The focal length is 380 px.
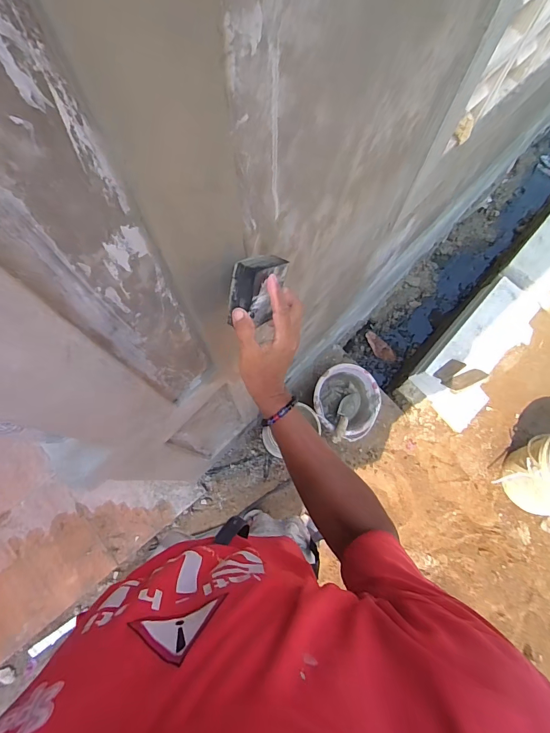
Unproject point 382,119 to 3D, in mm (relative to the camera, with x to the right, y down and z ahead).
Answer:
(146, -337, 521)

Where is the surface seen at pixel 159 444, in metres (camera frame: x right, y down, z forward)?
(-0.216, 0.145, 0.712)

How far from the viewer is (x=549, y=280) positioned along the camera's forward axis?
5.195 ft

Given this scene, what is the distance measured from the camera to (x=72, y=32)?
189 millimetres

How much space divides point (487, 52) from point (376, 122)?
277 mm

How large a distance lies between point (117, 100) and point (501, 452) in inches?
65.45

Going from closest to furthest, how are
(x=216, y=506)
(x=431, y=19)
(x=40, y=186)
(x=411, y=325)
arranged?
(x=40, y=186)
(x=431, y=19)
(x=216, y=506)
(x=411, y=325)

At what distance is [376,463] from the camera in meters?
1.409

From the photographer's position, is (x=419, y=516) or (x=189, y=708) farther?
(x=419, y=516)

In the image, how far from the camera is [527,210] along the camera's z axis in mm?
2105

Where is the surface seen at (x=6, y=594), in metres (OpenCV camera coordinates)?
(-0.837, 0.712, 1.189)

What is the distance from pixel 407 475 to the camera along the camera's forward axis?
4.627ft

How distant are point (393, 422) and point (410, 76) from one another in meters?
1.175

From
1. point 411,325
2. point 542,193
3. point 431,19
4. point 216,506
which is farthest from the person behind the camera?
point 542,193

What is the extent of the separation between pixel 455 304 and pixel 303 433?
5.810 feet

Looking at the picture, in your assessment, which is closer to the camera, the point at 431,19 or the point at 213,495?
the point at 431,19

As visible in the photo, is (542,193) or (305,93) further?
(542,193)

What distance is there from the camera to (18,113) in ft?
0.648

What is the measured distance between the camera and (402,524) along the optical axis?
133.2cm

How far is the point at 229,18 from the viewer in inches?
9.81

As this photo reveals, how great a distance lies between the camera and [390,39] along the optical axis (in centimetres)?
40.7

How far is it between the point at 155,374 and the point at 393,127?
1.645ft

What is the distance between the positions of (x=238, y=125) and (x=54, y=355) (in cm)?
25.1
